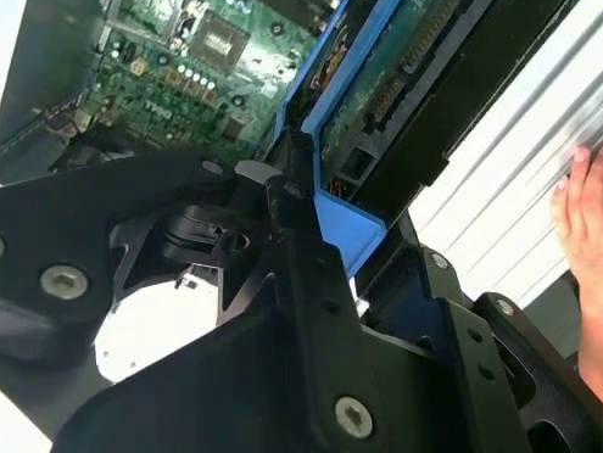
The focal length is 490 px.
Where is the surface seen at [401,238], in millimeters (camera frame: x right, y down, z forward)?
(27, 3, 131)

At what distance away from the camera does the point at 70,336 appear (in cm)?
6.3

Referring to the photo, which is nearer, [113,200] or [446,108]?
[113,200]

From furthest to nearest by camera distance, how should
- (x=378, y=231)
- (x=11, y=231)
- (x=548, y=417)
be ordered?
(x=378, y=231) → (x=548, y=417) → (x=11, y=231)

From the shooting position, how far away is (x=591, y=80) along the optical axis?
1.416 feet

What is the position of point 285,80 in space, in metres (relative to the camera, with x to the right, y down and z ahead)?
(-0.014, -0.131, 0.430)

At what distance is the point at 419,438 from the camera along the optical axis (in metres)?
0.074

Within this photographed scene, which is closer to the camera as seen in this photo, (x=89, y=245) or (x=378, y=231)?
(x=89, y=245)

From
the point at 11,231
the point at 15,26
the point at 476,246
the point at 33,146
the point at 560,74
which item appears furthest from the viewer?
the point at 476,246

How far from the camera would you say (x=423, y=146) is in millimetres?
118

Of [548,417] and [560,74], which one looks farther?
[560,74]

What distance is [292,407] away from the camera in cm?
6.6

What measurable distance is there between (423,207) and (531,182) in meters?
0.113

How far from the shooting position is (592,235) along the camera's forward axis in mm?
472

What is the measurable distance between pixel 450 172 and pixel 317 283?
441mm

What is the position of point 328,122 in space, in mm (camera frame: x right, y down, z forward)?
(8, -32, 148)

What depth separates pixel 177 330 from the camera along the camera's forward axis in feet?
2.104

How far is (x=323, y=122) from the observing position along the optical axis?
0.496ft

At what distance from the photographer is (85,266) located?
0.230 feet

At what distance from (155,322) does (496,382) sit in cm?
60.5

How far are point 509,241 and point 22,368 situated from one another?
54.3 centimetres

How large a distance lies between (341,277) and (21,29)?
0.290 metres

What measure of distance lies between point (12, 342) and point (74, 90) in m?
0.435
